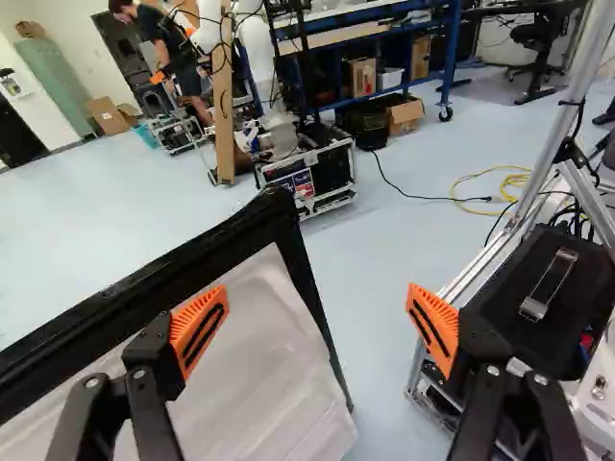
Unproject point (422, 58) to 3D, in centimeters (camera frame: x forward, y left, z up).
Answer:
(201.0, -93.4, 163.2)

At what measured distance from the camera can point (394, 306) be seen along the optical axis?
3.243 ft

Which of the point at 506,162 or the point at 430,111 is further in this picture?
the point at 430,111

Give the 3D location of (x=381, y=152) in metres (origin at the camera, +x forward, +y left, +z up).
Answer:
(2.057, -0.570, 0.796)

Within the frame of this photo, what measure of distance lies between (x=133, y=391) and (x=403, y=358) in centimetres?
91.3

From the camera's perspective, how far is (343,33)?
160.6 centimetres

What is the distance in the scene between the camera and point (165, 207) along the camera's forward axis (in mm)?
2019

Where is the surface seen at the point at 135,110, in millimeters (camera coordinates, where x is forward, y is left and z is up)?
(4749, 3866, 2754)

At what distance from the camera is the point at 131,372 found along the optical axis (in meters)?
0.100

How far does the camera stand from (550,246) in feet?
1.461

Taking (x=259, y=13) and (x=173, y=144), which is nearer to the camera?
(x=259, y=13)

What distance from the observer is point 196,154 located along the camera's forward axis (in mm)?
2923

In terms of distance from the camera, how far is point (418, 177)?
1.680 meters

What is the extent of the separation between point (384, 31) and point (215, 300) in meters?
2.346

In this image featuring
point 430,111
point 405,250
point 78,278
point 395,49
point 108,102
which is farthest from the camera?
point 108,102

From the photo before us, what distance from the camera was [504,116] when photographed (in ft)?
7.198

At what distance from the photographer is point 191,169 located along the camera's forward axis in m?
2.576

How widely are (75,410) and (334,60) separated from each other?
7.644 feet

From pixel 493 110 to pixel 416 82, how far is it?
94.6 cm

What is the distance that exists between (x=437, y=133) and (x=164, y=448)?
8.607 feet

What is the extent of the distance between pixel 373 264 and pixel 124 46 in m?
6.180

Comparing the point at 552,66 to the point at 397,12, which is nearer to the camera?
the point at 397,12

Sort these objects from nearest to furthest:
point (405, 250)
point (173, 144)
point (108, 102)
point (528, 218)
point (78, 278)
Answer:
point (528, 218) → point (405, 250) → point (78, 278) → point (173, 144) → point (108, 102)
